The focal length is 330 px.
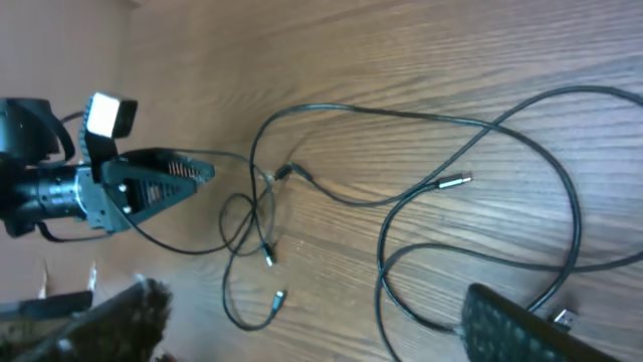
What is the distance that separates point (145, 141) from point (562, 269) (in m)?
0.774

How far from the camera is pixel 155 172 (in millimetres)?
310

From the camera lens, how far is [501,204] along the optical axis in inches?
11.07

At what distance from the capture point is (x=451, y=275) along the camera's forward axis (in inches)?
11.89

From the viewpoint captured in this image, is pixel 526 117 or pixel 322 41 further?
pixel 322 41

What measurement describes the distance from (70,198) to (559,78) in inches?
17.97

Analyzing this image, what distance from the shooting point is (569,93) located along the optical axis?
0.844 feet

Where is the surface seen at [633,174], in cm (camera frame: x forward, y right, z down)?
(23.0, 22.4, -0.4)

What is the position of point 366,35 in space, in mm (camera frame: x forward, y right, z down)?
(383, 56, -170)

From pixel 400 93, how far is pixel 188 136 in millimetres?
428

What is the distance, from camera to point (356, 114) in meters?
0.382

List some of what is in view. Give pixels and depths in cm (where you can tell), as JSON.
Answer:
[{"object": "long cable", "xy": [402, 113]}, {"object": "silver plug", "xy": [278, 296], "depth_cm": 43.5}]

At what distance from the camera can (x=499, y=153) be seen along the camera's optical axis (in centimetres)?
28.5

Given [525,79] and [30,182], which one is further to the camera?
[30,182]

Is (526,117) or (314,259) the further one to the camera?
(314,259)

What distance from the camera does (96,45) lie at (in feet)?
2.729

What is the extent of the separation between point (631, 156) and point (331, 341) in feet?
1.080

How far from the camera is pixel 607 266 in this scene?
23.5 centimetres
